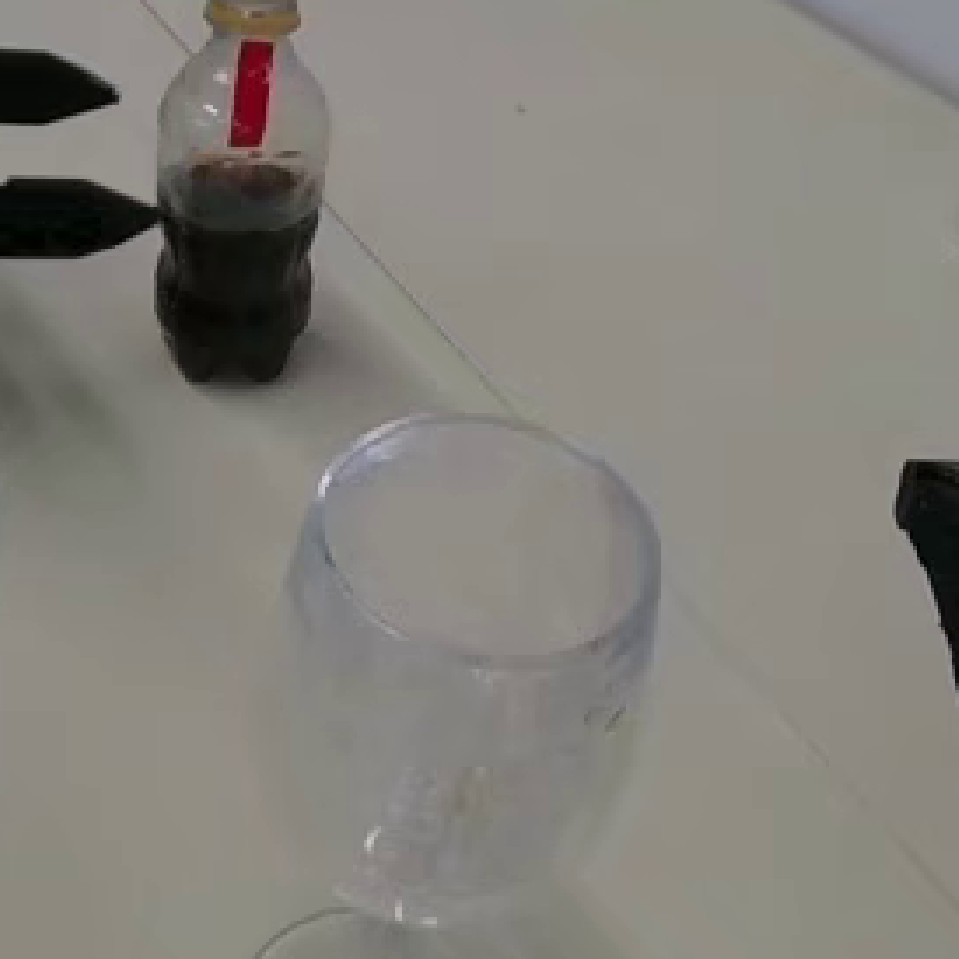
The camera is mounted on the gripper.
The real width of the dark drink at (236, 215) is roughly 53 millimetres.
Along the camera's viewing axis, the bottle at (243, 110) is 447 millimetres out.
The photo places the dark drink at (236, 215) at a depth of 468 millimetres.
